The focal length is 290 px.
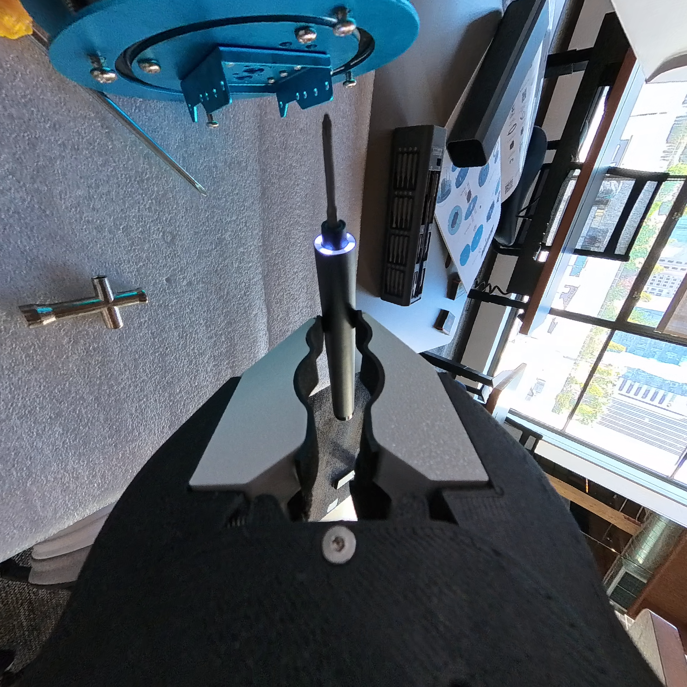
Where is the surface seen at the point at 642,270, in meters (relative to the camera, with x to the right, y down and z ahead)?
(2.588, -0.634, 2.498)

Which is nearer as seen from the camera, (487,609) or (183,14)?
(487,609)

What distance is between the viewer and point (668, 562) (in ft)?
7.77

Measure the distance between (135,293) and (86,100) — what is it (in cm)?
8.0

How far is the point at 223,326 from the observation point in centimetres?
20.0

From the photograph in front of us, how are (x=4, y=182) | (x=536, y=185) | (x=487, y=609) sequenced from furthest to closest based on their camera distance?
(x=536, y=185), (x=4, y=182), (x=487, y=609)

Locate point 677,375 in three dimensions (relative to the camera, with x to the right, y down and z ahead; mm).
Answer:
(2832, 271, 2441)

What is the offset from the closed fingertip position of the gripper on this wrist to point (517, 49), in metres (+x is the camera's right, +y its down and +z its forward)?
(0.197, -0.316, 0.169)

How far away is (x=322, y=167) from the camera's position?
21.9cm

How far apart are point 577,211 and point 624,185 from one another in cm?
86.5

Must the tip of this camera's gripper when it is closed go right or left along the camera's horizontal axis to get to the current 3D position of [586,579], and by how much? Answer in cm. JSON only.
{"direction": "right", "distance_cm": 4.3}

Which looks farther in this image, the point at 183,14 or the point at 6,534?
the point at 6,534

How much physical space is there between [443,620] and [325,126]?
0.449 ft

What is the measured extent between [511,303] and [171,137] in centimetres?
162.8

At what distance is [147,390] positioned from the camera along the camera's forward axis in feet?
0.58

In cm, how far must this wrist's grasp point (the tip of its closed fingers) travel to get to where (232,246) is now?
9.2

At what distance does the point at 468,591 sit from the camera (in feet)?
0.15

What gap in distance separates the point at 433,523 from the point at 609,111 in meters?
1.47

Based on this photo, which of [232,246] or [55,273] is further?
[232,246]

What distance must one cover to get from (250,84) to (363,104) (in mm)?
157

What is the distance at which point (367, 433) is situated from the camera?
0.07 meters

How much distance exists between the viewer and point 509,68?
1.058 ft

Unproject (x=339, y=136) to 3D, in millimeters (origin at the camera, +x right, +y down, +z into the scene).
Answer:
(-3, -159, 222)

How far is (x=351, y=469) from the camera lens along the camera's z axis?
2166 millimetres

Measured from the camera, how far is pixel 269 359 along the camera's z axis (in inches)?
4.06

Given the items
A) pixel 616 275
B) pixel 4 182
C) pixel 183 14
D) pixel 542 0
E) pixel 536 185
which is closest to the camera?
pixel 183 14

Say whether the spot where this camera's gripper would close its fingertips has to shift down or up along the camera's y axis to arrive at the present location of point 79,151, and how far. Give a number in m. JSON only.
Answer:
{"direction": "up", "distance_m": 0.068}
